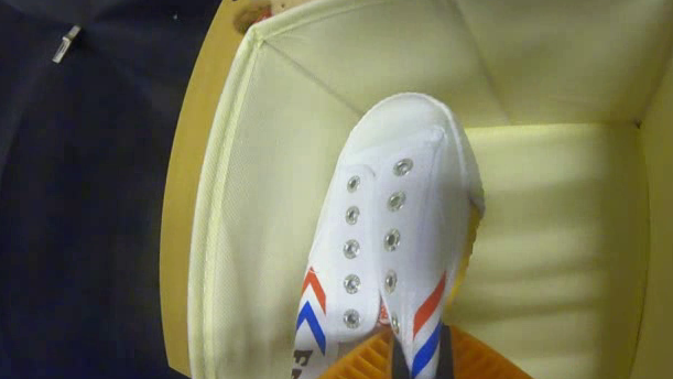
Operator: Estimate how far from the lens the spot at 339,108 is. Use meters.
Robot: around 0.207 meters
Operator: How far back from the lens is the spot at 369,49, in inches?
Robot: around 6.2 inches
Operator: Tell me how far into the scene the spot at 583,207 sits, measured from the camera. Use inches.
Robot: around 7.7 inches
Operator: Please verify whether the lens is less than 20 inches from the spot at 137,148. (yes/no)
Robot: no
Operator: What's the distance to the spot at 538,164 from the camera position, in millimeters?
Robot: around 221 millimeters
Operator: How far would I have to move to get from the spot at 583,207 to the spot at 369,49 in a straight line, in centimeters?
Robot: around 17.6 centimeters
